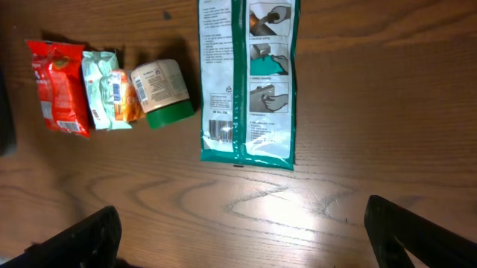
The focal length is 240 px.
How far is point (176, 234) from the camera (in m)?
0.437
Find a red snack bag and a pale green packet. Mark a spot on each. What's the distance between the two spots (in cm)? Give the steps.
Red snack bag: at (57, 56), depth ~ 40.9 cm
Pale green packet: at (100, 63), depth ~ 38.0 cm
Difference in the image plane ~ 9.4 cm
Depth difference = 40.9 - 38.0 = 2.9 cm
Straight-line distance = sqrt(difference in the image plane**2 + depth difference**2) = sqrt(9.4**2 + 2.9**2) = 9.8 cm
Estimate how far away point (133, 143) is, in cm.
42.4
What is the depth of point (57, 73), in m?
0.401
